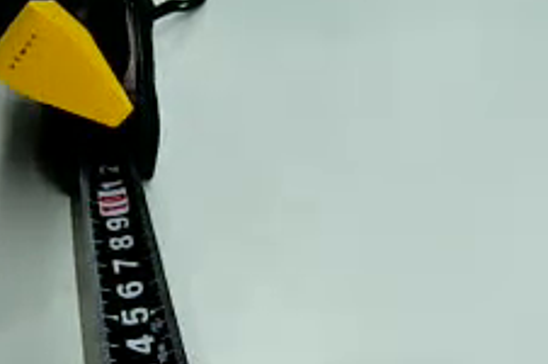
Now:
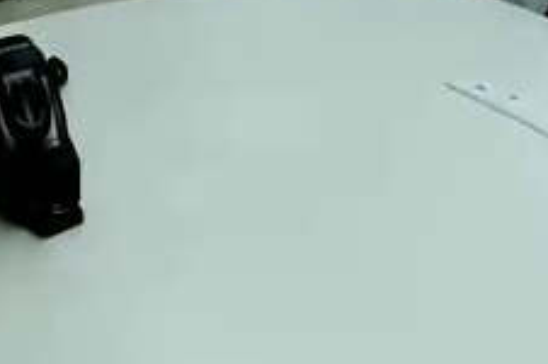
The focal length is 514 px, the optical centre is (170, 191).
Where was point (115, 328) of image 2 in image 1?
out of view
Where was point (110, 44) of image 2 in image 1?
out of view
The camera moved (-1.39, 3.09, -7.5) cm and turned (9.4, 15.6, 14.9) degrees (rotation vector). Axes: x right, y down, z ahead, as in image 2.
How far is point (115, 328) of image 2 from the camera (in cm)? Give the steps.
Same point in image 1: out of view, so can't triangulate
Depth ≈ 20.5 cm
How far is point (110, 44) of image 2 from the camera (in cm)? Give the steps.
Same point in image 1: out of view, so can't triangulate
Depth ≈ 50.3 cm
